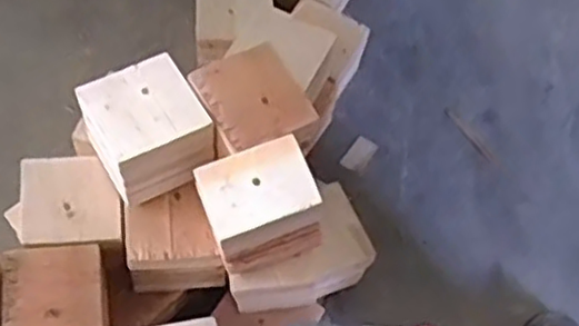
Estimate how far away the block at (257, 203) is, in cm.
65.6
